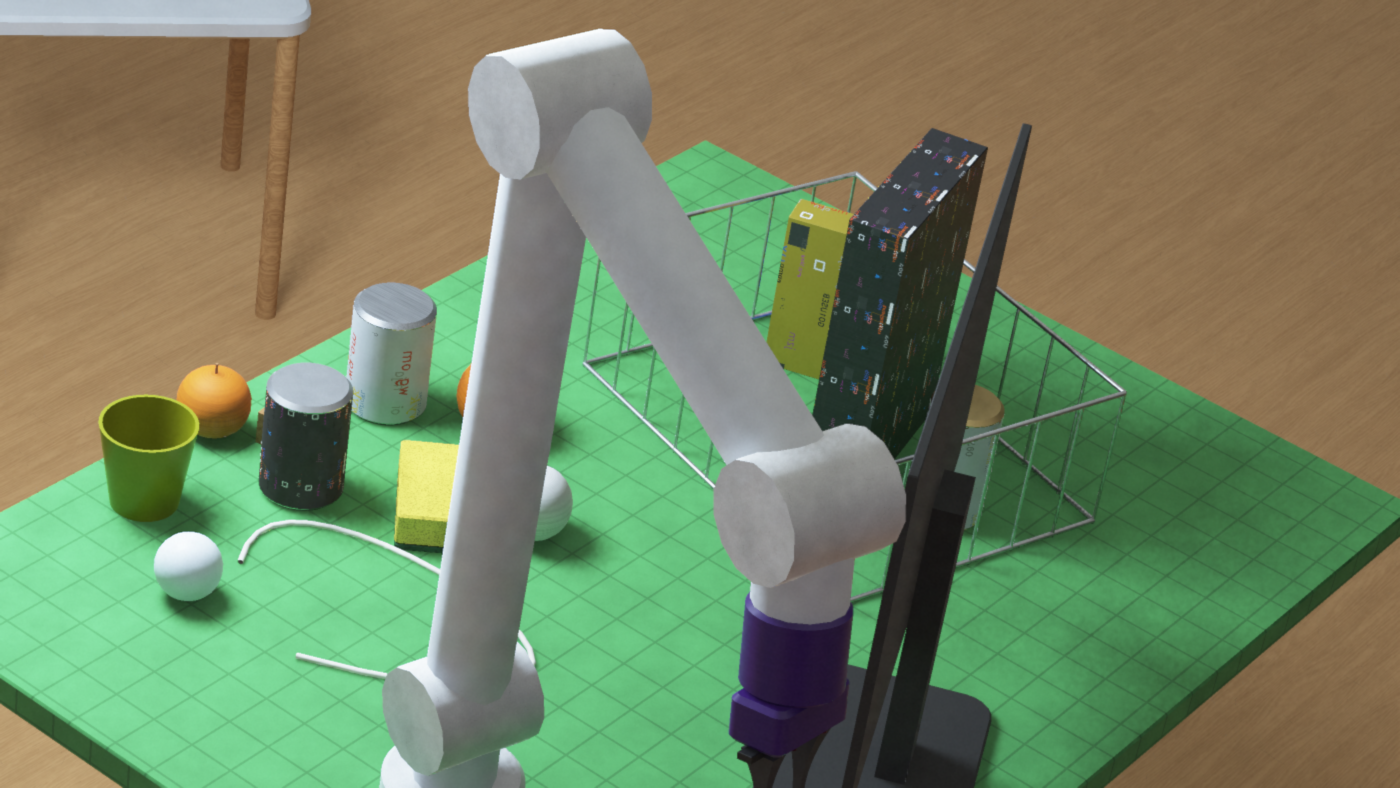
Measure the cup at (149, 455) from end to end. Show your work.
True size ≈ 10.9 cm
Edge pixels: (149, 395), (149, 521)
Size in pixels = 521 - 395 = 126 px
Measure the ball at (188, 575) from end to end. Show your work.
True size ≈ 5.6 cm
Edge pixels: (188, 532), (188, 600)
Size in pixels = 600 - 532 = 68 px
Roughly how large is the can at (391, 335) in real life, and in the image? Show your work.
True size ≈ 12.7 cm
Edge pixels: (383, 424), (397, 283)
Size in pixels = √((397 - 383)² + (424 - 283)²) = 142 px
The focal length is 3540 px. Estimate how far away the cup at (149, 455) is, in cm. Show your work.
Depth = focal length × true size / size in pixels = 3540 × 10.9 / 126 = 306.2 cm
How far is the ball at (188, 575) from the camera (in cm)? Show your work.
Depth = focal length × true size / size in pixels = 3540 × 5.6 / 68 = 291.5 cm
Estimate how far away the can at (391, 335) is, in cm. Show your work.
Depth = focal length × true size / size in pixels = 3540 × 12.7 / 142 = 316.6 cm
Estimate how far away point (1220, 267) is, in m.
5.208
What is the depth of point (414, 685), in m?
2.664
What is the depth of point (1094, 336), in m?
5.001
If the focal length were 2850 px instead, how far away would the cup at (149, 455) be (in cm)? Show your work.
Depth = focal length × true size / size in pixels = 2850 × 10.9 / 126 = 246.5 cm
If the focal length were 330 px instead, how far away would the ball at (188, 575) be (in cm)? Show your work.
Depth = focal length × true size / size in pixels = 330 × 5.6 / 68 = 27.2 cm
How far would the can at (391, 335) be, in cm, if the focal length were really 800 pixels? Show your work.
Depth = focal length × true size / size in pixels = 800 × 12.7 / 142 = 71.5 cm
